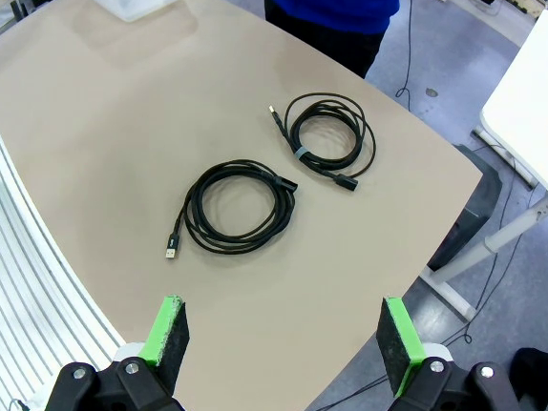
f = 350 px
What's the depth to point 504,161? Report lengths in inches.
That's 67.2 in.
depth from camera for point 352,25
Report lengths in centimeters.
Depth: 72.5 cm.
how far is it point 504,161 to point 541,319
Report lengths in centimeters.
Around 93.3 cm, point to point.
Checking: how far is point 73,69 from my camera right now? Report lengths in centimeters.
I'd estimate 61.8 cm.
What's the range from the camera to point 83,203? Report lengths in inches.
18.9 in from the camera.
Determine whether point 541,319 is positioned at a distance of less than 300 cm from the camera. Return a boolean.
True
